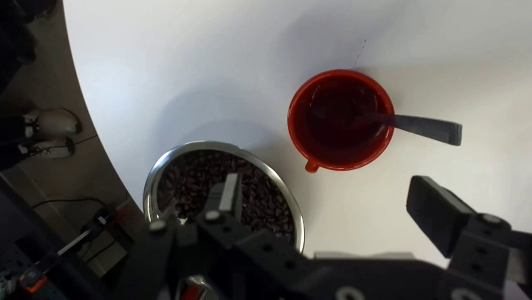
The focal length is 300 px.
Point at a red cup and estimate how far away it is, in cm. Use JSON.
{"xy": [338, 140], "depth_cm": 33.6}
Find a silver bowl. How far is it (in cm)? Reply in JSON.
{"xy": [208, 144], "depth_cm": 33.0}
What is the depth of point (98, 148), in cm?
148.3
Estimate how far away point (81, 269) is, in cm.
43.1
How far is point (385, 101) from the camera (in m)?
0.261
